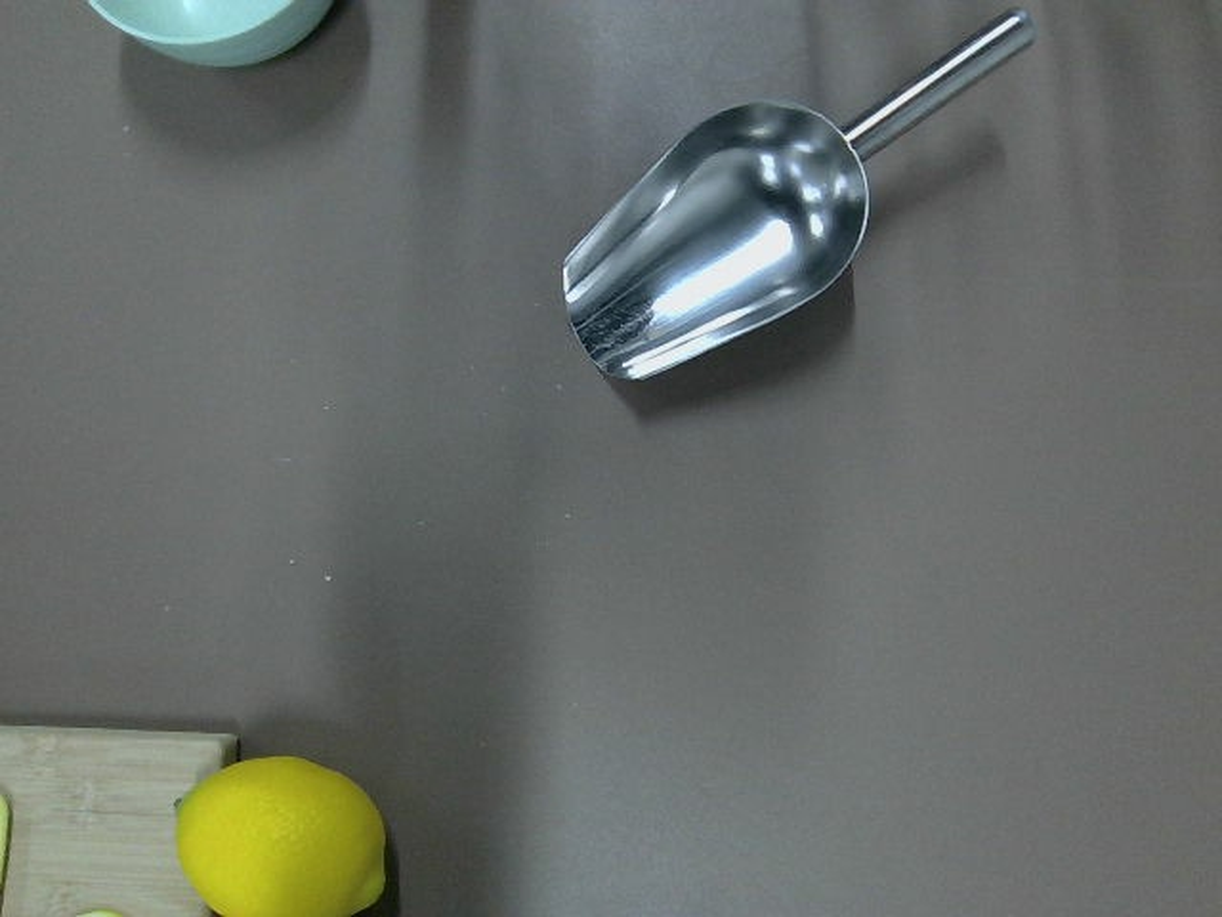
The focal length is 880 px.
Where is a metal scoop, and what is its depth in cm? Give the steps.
Location: (745, 220)
Opposite edges: (570, 319), (967, 87)
Size in pixels = sqrt((967 - 570)^2 + (319 - 87)^2) = 460 px
True size ≈ 20.3 cm
Depth = focal length * true size / size in pixels = 880 * 20.3 / 460 = 38.8 cm
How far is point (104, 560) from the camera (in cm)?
42.8
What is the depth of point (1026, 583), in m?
0.401
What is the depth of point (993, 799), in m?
0.389
